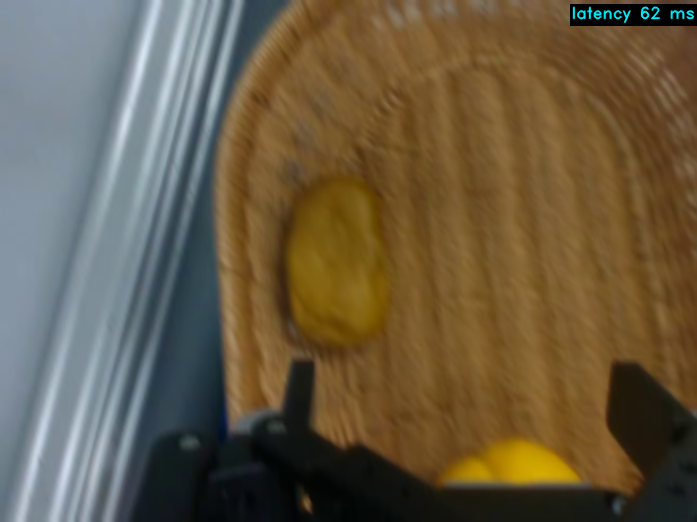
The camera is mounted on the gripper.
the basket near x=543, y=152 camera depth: 373 mm.
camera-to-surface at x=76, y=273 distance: 509 mm.
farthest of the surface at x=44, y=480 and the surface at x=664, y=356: The surface at x=44, y=480.
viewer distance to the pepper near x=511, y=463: 328 mm.
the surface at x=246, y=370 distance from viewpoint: 341 mm.
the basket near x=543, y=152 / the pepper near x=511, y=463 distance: 171 mm.
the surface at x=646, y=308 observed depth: 345 mm.
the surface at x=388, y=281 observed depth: 348 mm.
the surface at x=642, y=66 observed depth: 349 mm.
